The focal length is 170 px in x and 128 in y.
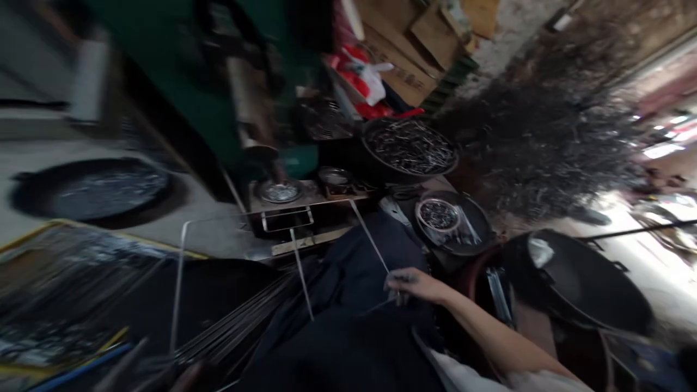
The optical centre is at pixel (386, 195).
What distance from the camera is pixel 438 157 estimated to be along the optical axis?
713 millimetres

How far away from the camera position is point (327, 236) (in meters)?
0.80

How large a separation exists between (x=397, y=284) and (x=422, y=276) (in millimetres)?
55

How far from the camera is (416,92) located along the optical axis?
93.1 centimetres

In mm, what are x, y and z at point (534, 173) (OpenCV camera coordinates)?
(988, -195, 1140)

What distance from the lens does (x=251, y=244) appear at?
81.9 centimetres

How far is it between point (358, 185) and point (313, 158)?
0.894 feet

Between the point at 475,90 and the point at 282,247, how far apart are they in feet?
7.09

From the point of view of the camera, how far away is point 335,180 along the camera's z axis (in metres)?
0.88

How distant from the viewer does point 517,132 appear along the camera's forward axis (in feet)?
4.32

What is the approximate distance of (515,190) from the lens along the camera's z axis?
1.19 meters

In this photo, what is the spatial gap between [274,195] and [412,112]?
0.83 meters

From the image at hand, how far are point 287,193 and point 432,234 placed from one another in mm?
695

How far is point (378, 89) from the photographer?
610mm

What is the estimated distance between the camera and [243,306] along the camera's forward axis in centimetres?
34.6

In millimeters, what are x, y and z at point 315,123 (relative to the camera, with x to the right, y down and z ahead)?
(-220, -294, 529)

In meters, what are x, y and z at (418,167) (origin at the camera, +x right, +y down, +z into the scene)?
(0.129, -0.153, 0.692)
